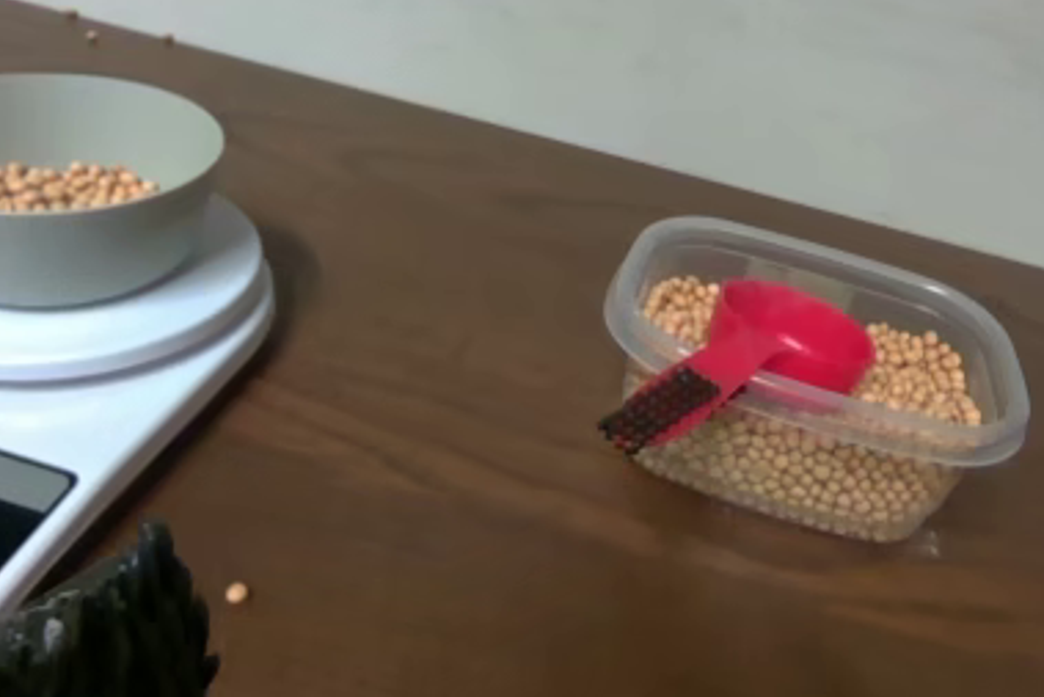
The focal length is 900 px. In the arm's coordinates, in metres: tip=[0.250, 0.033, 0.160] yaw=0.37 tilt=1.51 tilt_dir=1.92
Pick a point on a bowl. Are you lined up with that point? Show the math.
Bowl: pixel (6, 257)
Going straight down, the gripper lands: below the image
Gap right in the image ≈ -0.182 m
Gap up in the image ≈ 0.187 m
Image right, in the arm's axes = (cos(yaw), sin(yaw)) = (cos(0.37), sin(0.37)) = (0.932, 0.362)
Image up, in the arm's axes = (-sin(yaw), cos(yaw)) = (-0.362, 0.932)
Move = gap right × image right + gap up × image up = -0.182 × (0.932, 0.362) + 0.187 × (-0.362, 0.932) = (-0.237, 0.108) m
Target = tip + move = (0.250, 0.033) + (-0.237, 0.108) = (0.013, 0.141) m
Length of the move = √((-0.237)² + 0.108²) = 0.260 m
Lined up (within 0.02 m)? 0.260 ≥ 0.02, so no
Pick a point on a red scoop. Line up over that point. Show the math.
Red scoop: pixel (778, 334)
Going straight down, the gripper lands: below the image
Gap right in the image ≈ 0.085 m
Gap up in the image ≈ 0.229 m
Image right, in the arm's axes = (cos(yaw), sin(yaw)) = (cos(0.37), sin(0.37)) = (0.932, 0.362)
Image up, in the arm's axes = (-sin(yaw), cos(yaw)) = (-0.362, 0.932)
Move = gap right × image right + gap up × image up = 0.085 × (0.932, 0.362) + 0.229 × (-0.362, 0.932) = (-0.004, 0.244) m
Target = tip + move = (0.250, 0.033) + (-0.004, 0.244) = (0.246, 0.277) m
Length of the move = √((-0.004)² + 0.244²) = 0.244 m
Lined up to begin with (within 0.02 m)? 0.244 ≥ 0.02, so no
